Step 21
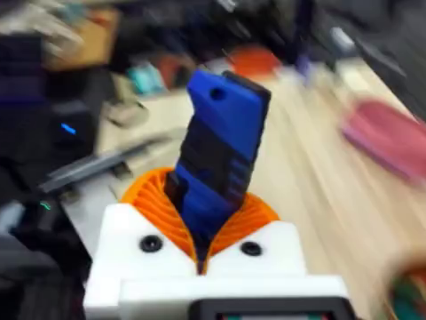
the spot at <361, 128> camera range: 0.738 metres
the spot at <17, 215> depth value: 0.449 metres
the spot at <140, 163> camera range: 0.771 metres
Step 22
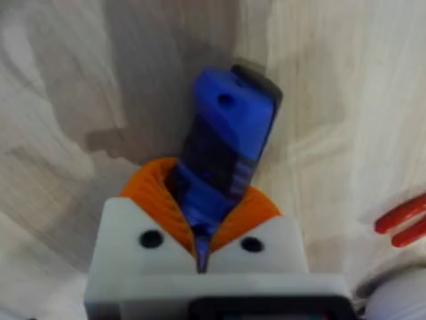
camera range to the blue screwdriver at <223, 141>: 0.159 metres
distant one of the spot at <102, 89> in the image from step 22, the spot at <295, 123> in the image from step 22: the spot at <295, 123> in the image from step 22
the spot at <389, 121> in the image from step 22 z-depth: 0.228 metres
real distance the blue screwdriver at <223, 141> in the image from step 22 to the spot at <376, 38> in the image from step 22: 0.100 metres
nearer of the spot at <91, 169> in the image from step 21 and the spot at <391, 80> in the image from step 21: the spot at <91, 169> in the image from step 21
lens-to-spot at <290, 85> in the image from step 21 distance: 0.944 metres
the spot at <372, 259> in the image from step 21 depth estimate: 0.579 metres
